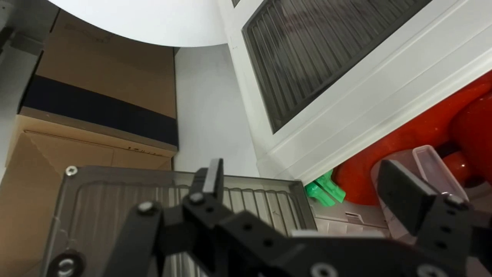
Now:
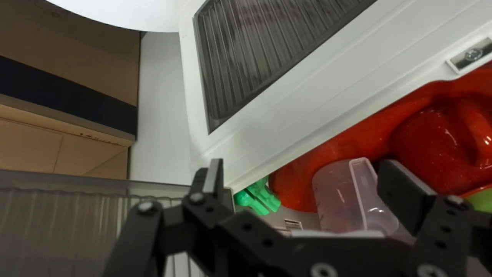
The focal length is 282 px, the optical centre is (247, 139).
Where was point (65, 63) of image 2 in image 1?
[111, 83]
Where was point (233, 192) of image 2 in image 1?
[304, 184]
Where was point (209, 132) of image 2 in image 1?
[273, 132]
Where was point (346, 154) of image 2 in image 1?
[405, 145]
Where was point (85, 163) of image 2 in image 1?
hidden
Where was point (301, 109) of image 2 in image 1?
[366, 102]
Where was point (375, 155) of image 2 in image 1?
[436, 143]
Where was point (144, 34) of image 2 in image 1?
[177, 51]
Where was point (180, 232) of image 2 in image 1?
on the gripper
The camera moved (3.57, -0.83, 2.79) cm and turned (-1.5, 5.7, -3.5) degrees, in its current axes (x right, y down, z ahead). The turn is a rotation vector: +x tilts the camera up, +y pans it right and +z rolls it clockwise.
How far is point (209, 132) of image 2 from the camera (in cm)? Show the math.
Same point in image 1: (273, 132)
Lens distortion: small
Corrected for the turn = (273, 132) rotated by (1.5, -5.7, 3.5) degrees = (246, 125)
Parallax in x = 246 - 209 = 37 px
Pixels from centre = 246 - 247 = -1 px
Depth = (focal length · move right - pixels from centre · move ahead) / parallax = (282 · 3.57 - (-1) · 2.79) / 37 = (1006.74 - (-2.79)) / 37 = 1009.53 / 37 = 27.3 cm
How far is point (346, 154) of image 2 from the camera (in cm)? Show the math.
Same point in image 1: (405, 145)
Lens distortion: small
Corrected for the turn = (405, 145) rotated by (1.5, -5.7, 3.5) degrees = (370, 146)
Parallax in x = 370 - 346 = 24 px
Pixels from centre = 370 - 247 = 123 px
Depth = (focal length · move right - pixels from centre · move ahead) / parallax = (282 · 3.57 - 123 · 2.79) / 24 = (1006.74 - 343.17) / 24 = 663.57 / 24 = 27.6 cm
